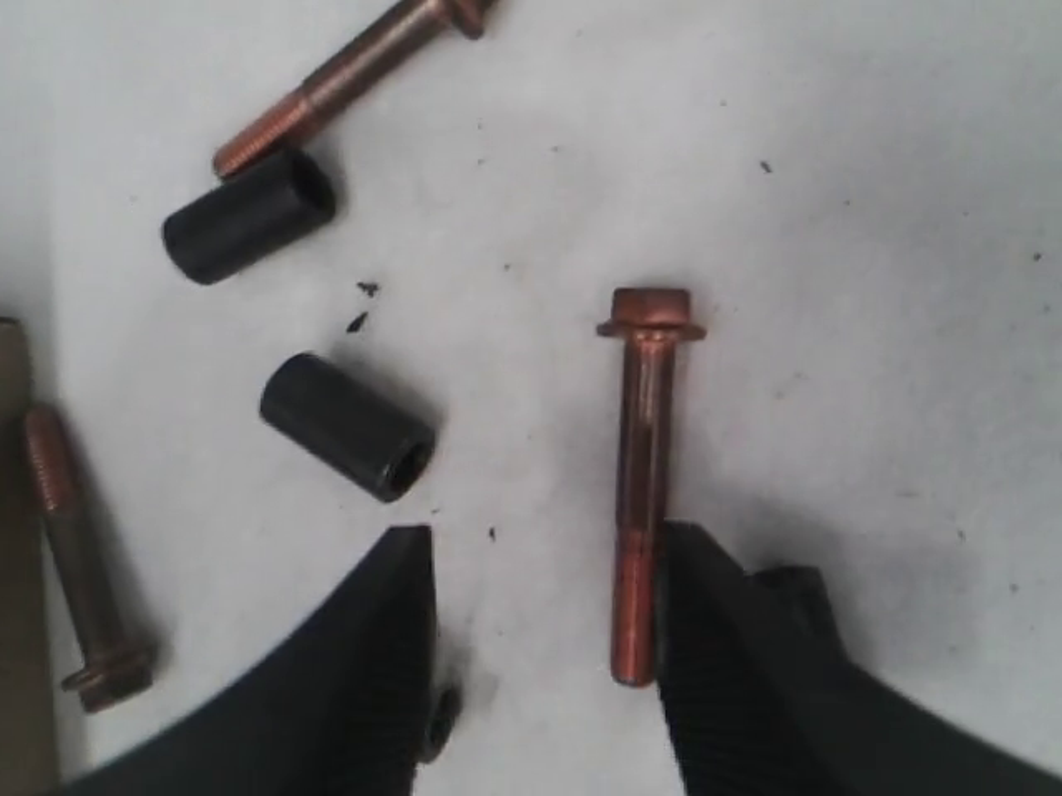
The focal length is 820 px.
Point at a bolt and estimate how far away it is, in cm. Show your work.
Pixel: (646, 481)
Opposite edges: (651, 287), (651, 684)
Span in the image = 684 - 287 = 397 px
Real span ≈ 7.6 cm
Depth = focal length × real span / span in the image = 820 × 7.6 / 397 = 15.7 cm
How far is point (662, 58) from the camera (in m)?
0.164
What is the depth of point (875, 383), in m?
0.151
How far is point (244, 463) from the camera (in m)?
0.194
